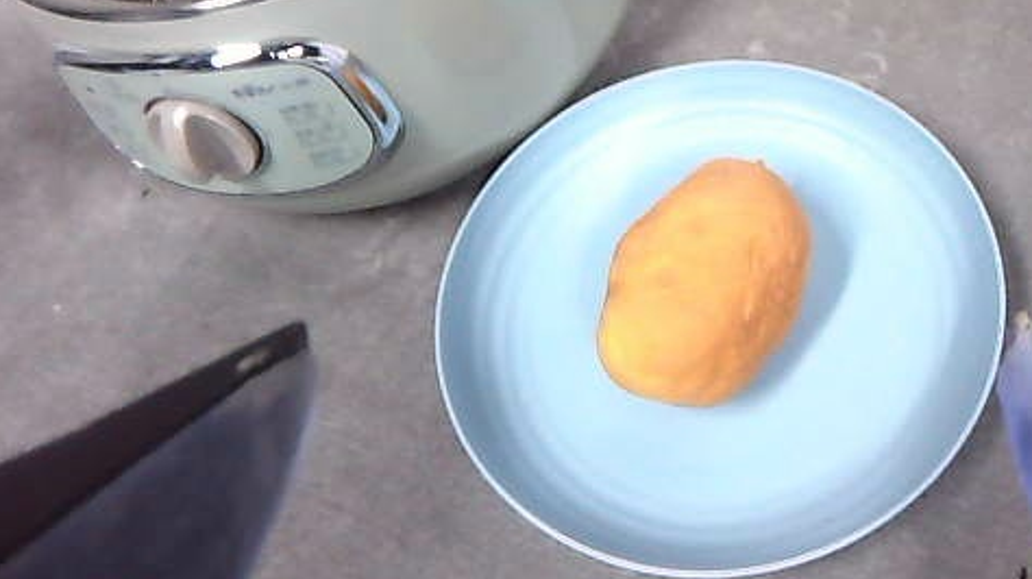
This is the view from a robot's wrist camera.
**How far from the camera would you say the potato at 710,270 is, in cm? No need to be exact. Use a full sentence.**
Measured from the camera, the potato at 710,270 is 31 centimeters away.

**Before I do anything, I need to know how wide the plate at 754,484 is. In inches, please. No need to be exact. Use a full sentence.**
For the plate at 754,484, the width is 8 inches.

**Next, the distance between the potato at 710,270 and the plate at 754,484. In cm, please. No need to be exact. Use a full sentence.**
The real-world distance between the potato at 710,270 and the plate at 754,484 is approximately 7 centimeters.

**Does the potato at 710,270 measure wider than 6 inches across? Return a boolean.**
False

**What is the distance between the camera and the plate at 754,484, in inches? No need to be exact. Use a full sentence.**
The estimated depth of the plate at 754,484 from the camera is 13 inches.

